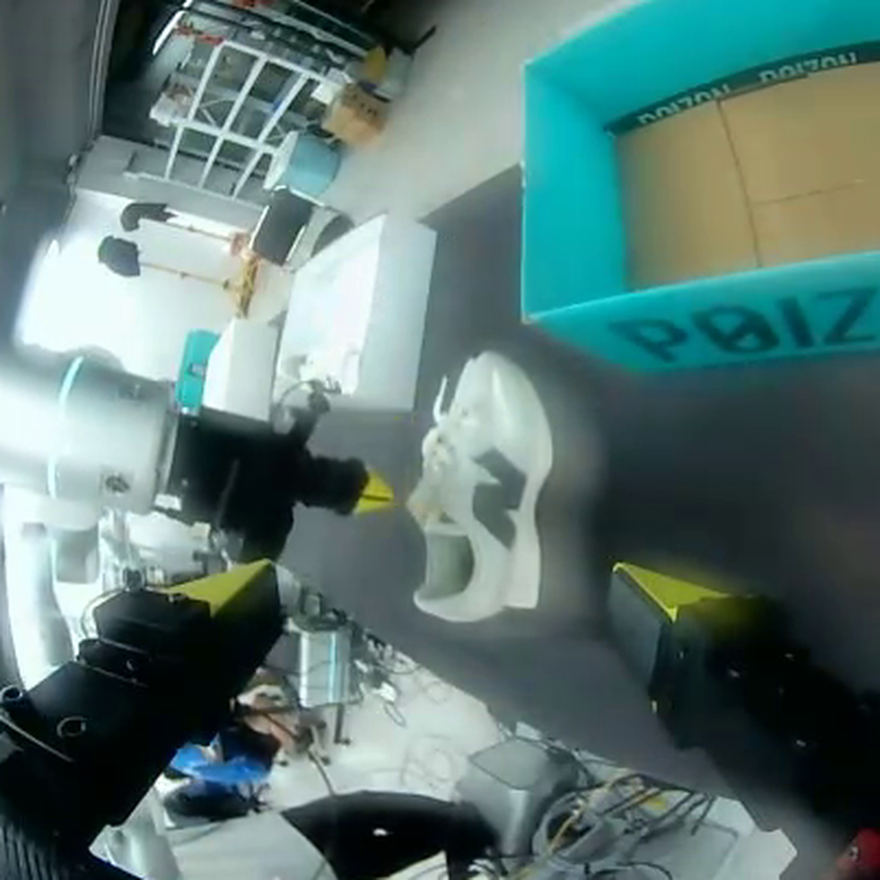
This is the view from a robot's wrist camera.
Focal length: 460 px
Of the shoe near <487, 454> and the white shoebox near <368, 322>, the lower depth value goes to the shoe.
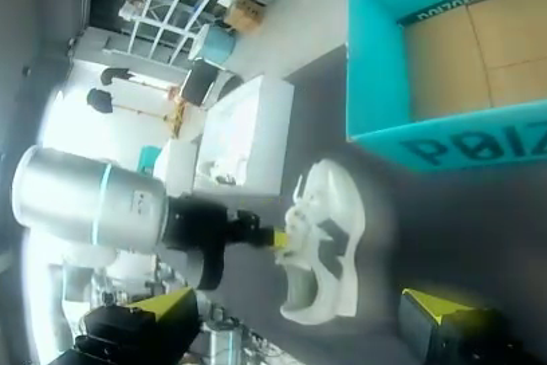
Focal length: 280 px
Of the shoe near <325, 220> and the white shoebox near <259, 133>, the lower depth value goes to the shoe.
